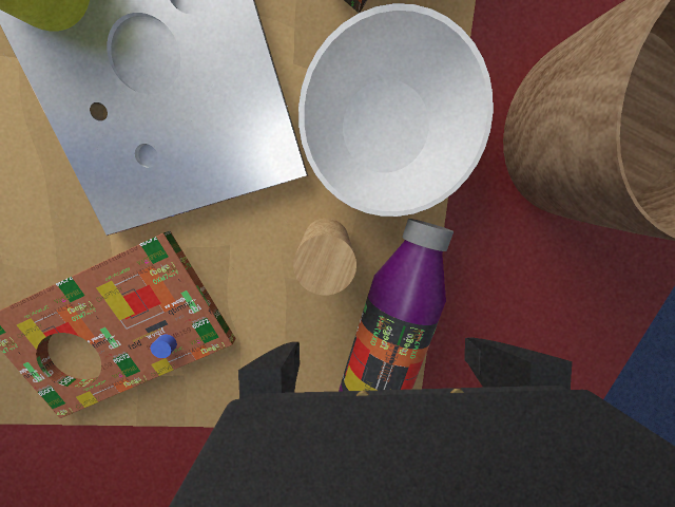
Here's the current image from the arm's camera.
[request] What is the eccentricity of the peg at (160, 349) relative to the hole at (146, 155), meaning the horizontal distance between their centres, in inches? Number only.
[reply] 5.4
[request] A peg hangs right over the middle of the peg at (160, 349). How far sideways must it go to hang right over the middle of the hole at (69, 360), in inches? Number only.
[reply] 3.1
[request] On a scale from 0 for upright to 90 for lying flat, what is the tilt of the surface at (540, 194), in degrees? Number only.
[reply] 3
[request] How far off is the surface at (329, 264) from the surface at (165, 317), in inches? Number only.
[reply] 5.8
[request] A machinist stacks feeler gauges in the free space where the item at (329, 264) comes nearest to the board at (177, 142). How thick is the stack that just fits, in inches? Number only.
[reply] 1.2
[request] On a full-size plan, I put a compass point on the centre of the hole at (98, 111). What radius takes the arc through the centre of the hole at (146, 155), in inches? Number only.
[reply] 1.4
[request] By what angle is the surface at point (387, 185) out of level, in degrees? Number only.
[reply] 43
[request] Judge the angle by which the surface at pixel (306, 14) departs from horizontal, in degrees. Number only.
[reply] 0
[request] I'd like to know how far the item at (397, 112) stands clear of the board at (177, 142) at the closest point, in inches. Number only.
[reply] 0.6
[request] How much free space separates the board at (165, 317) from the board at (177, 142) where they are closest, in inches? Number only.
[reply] 0.4
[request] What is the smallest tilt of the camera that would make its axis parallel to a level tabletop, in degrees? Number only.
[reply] 75
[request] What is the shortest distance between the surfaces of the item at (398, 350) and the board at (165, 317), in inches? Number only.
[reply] 3.5
